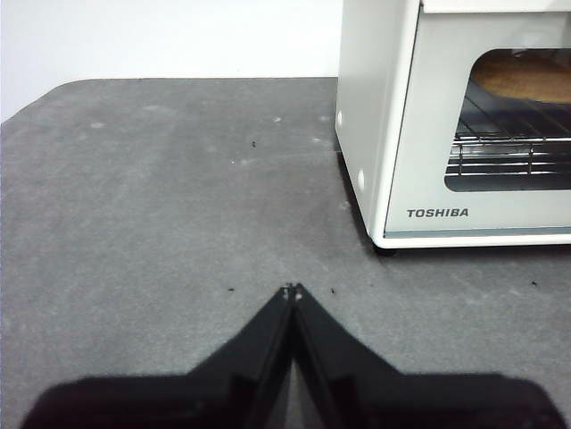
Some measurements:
jaw alignment to the oven ... right: 9 cm, up: 4 cm
gripper advance needed to reach the oven ... 13 cm
